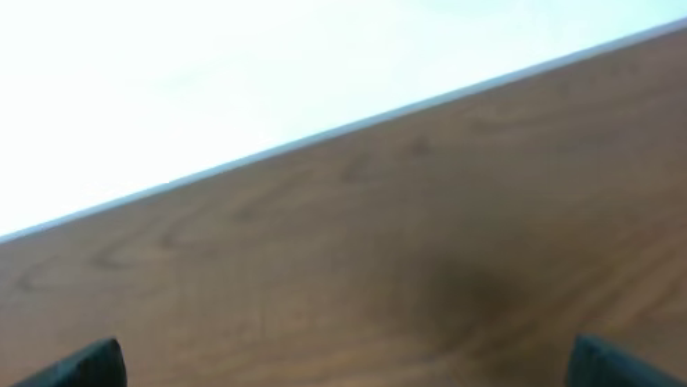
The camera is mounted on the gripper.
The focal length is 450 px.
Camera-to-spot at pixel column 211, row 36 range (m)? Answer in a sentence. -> By my estimate, the spot at pixel column 211, row 36 is 0.482 m from the camera.
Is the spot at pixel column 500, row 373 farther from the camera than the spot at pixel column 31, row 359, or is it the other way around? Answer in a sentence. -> Of the spot at pixel column 500, row 373 and the spot at pixel column 31, row 359, the one farther from the camera is the spot at pixel column 31, row 359.
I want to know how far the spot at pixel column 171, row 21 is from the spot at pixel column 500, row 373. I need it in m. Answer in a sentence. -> Between the spot at pixel column 171, row 21 and the spot at pixel column 500, row 373, the distance is 0.453 m.
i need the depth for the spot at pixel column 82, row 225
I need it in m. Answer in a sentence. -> The image puts the spot at pixel column 82, row 225 at a depth of 0.625 m.
